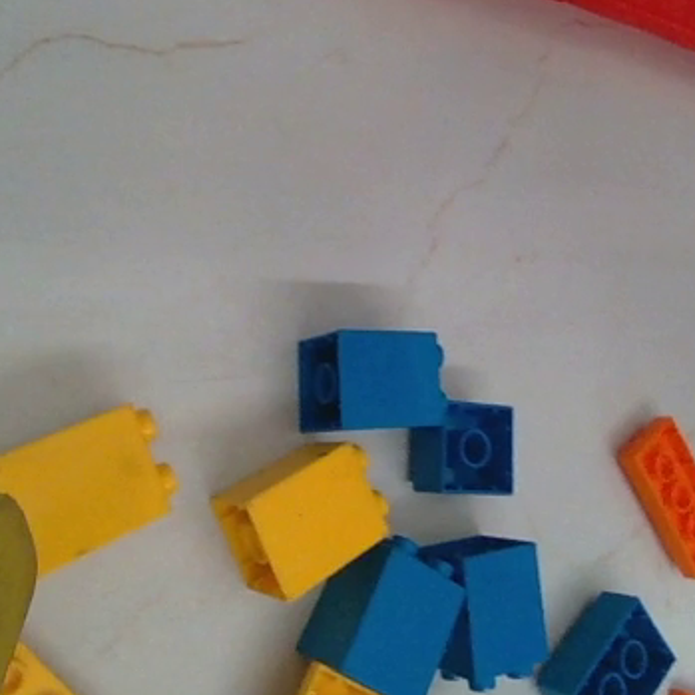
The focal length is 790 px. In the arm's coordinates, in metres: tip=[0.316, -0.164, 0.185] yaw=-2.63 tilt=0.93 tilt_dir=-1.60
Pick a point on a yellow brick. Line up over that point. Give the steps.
Yellow brick: pixel (84, 482)
Where the gripper would land: (124, 513)
Offset right in the image ~ -0.011 m
Offset up in the image ~ 0.007 m
Image right, in the arm's axes = (cos(yaw), sin(yaw)) = (cos(-2.63), sin(-2.63)) = (-0.872, -0.490)
Image up, in the arm's axes = (-sin(yaw), cos(yaw)) = (0.490, -0.872)
Move = offset right * image right + offset up * image up = -0.011 * (-0.872, -0.490) + 0.007 * (0.490, -0.872) = (0.013, -0.001) m
Target = tip + move = (0.316, -0.164) + (0.013, -0.001) = (0.329, -0.165) m
Distance to move = sqrt(0.013**2 + (-0.001)**2) = 0.013 m
Already lined up (within 0.02 m)? 0.013 < 0.02, so yes
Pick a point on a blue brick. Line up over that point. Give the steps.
Blue brick: pixel (363, 377)
Where the gripper would land: (124, 513)
Offset right in the image ~ 0.070 m
Offset up in the image ~ 0.040 m
Image right, in the arm's axes = (cos(yaw), sin(yaw)) = (cos(-2.63), sin(-2.63)) = (-0.872, -0.490)
Image up, in the arm's axes = (-sin(yaw), cos(yaw)) = (0.490, -0.872)
Move = offset right * image right + offset up * image up = 0.070 * (-0.872, -0.490) + 0.040 * (0.490, -0.872) = (-0.041, -0.069) m
Target = tip + move = (0.316, -0.164) + (-0.041, -0.069) = (0.275, -0.233) m
Distance to move = sqrt((-0.041)**2 + (-0.069)**2) = 0.080 m
Already lined up (within 0.02 m)? 0.080 >= 0.02, so no
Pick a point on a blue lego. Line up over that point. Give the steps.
Blue lego: pixel (381, 620)
Where the gripper would land: (124, 513)
Offset right in the image ~ 0.079 m
Offset up in the image ~ -0.033 m
Image right, in the arm's axes = (cos(yaw), sin(yaw)) = (cos(-2.63), sin(-2.63)) = (-0.872, -0.490)
Image up, in the arm's axes = (-sin(yaw), cos(yaw)) = (0.490, -0.872)
Move = offset right * image right + offset up * image up = 0.079 * (-0.872, -0.490) + (-0.033) * (0.490, -0.872) = (-0.085, -0.010) m
Target = tip + move = (0.316, -0.164) + (-0.085, -0.010) = (0.231, -0.174) m
Distance to move = sqrt((-0.085)**2 + (-0.010)**2) = 0.086 m
Already lined up (within 0.02 m)? 0.086 >= 0.02, so no
